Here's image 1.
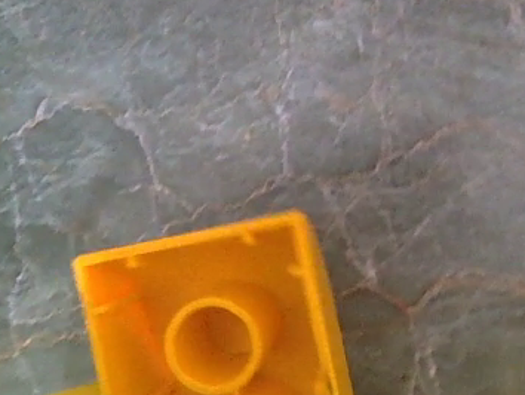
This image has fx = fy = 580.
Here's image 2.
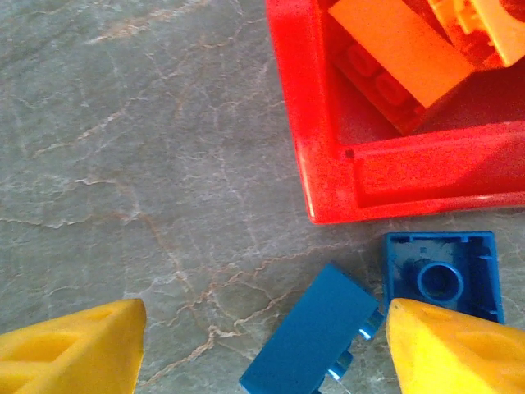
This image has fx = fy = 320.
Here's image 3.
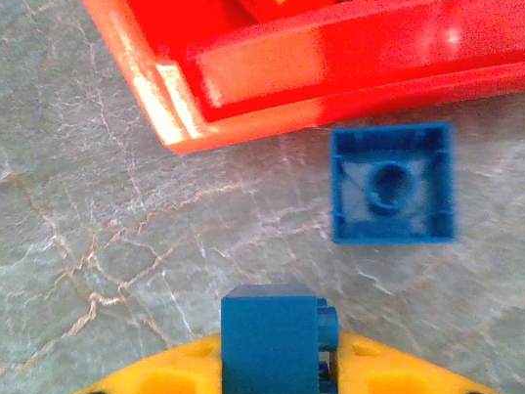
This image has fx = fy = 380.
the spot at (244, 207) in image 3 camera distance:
13 centimetres
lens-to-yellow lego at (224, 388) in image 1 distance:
8 centimetres
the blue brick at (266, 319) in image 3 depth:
8 centimetres
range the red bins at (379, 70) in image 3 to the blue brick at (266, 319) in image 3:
6 centimetres
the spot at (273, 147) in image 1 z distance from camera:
10 centimetres
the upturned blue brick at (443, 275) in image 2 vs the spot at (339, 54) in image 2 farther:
The spot at (339, 54) in image 2
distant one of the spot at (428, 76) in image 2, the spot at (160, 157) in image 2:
The spot at (160, 157) in image 2
